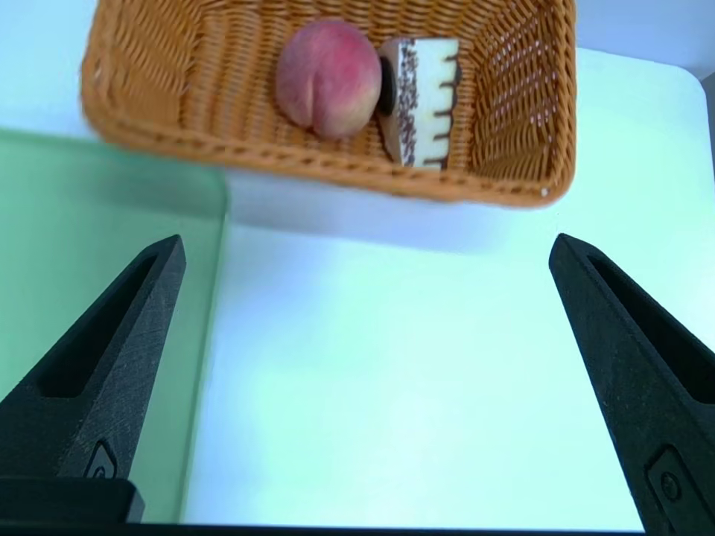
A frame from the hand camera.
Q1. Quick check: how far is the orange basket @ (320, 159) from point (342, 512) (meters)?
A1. Just about 0.224 meters.

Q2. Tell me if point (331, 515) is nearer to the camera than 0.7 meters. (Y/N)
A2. Y

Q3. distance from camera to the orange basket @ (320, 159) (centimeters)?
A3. Roughly 27.2 centimeters from the viewpoint.

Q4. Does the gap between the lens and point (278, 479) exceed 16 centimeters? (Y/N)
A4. Y

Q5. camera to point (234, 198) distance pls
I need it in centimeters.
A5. Close to 34.8 centimeters.

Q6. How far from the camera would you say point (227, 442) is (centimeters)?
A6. It's roughly 30.8 centimeters from the lens.

